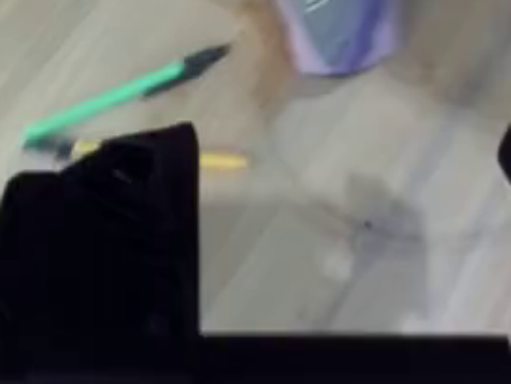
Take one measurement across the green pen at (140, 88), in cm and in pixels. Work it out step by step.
True size ≈ 14.7 cm
Edge pixels: (25, 139), (228, 50)
Size in the image = √((228 - 25)² + (139 - 50)²) = 222 px
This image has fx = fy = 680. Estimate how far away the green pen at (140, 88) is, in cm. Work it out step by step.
Depth = focal length × true size / size in the image = 680 × 14.7 / 222 = 45.0 cm
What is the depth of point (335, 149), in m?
0.453
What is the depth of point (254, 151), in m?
0.452
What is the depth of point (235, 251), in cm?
43.7
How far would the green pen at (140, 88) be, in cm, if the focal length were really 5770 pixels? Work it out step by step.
Depth = focal length × true size / size in the image = 5770 × 14.7 / 222 = 382.1 cm
